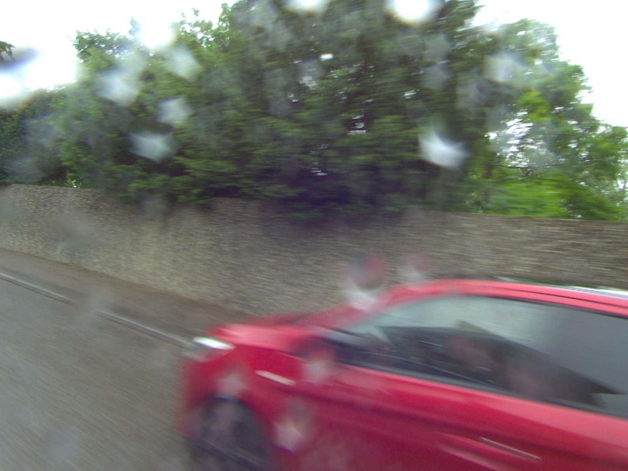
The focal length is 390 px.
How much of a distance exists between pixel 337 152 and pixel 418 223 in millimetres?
1735

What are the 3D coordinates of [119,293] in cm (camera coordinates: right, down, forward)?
(-391, 112, 786)

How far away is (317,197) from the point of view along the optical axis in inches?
251

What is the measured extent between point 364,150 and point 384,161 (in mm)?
305

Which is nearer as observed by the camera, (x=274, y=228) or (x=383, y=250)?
(x=383, y=250)

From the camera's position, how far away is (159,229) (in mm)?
9401

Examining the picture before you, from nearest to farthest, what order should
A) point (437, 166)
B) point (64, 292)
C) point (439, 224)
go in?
1. point (439, 224)
2. point (437, 166)
3. point (64, 292)

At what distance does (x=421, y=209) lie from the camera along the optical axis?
6079 millimetres

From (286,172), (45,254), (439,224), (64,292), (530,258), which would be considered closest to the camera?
(530,258)

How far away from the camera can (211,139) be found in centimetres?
569

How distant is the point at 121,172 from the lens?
335 inches

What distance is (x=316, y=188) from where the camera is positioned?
21.1ft

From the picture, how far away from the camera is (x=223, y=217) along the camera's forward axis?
8.34 meters

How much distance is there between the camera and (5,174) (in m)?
14.4

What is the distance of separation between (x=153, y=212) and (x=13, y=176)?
883cm

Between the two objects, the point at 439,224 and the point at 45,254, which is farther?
the point at 45,254

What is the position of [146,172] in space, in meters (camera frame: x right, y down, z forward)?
(-3.99, -1.43, 9.36)

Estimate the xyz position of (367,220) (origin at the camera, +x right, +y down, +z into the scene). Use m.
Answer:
(0.91, -0.24, 6.51)

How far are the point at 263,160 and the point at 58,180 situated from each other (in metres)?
14.2

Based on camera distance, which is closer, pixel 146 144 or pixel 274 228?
pixel 274 228

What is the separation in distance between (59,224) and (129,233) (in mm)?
3665

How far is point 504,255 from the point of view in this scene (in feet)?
17.3

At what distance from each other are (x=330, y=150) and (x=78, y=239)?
8958 millimetres
